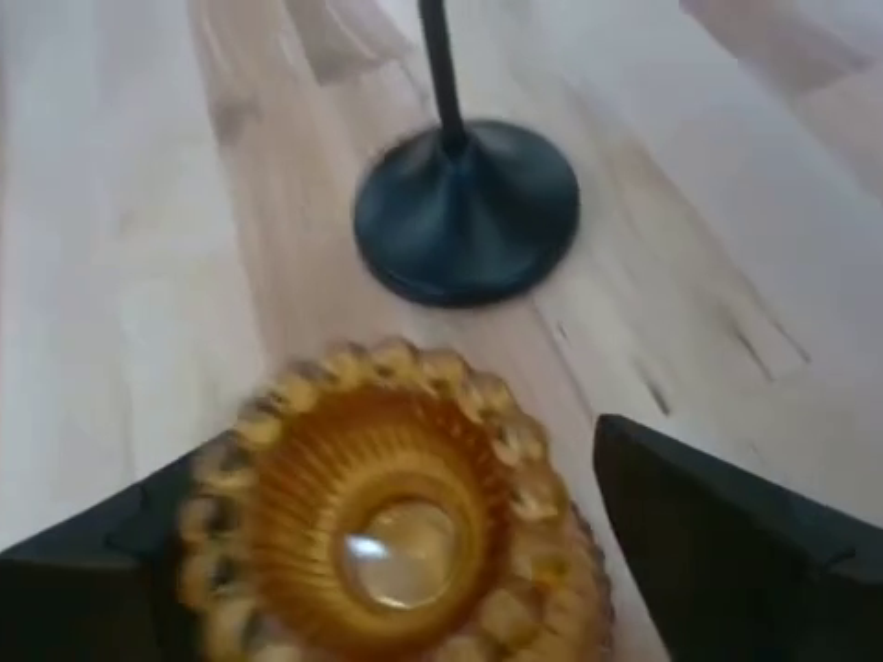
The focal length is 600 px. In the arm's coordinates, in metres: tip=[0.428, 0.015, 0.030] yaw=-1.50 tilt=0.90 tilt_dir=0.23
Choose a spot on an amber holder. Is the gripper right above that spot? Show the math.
Amber holder: pixel (387, 447)
Spot straight below the gripper: (465, 497)
Gap right in the picture ≈ -0.006 m
Gap up in the picture ≈ -0.011 m, after correcting for the viewing angle (in raw pixels, the point is above the landing spot)
Picture right, in the arm's axes = (cos(yaw), sin(yaw)) = (cos(-1.50), sin(-1.50)) = (0.071, -0.997)
Picture up, in the arm's axes = (-sin(yaw), cos(yaw)) = (0.997, 0.071)
Move = gap right × picture right + gap up × picture up = -0.006 × (0.071, -0.997) + (-0.011) × (0.997, 0.071) = (-0.011, 0.005) m
Goal = tip + move = (0.428, 0.015) + (-0.011, 0.005) = (0.417, 0.020) m
Length of the move = √((-0.011)² + 0.005²) = 0.012 m
Lined up (within 0.02 m)? 0.012 < 0.02, so yes
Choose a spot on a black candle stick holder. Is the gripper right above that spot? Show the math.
Black candle stick holder: pixel (468, 201)
Spot straight below the gripper: (465, 497)
Gap right in the picture ≈ 0.007 m
Gap up in the picture ≈ 0.076 m
Picture right, in the arm's axes = (cos(yaw), sin(yaw)) = (cos(-1.50), sin(-1.50)) = (0.071, -0.997)
Picture up, in the arm's axes = (-sin(yaw), cos(yaw)) = (0.997, 0.071)
Move = gap right × picture right + gap up × picture up = 0.007 × (0.071, -0.997) + 0.076 × (0.997, 0.071) = (0.076, -0.002) m
Goal = tip + move = (0.428, 0.015) + (0.076, -0.002) = (0.504, 0.013) m
Length of the move = √(0.076² + (-0.002)²) = 0.076 m
Lined up (within 0.02 m)? 0.076 ≥ 0.02, so no
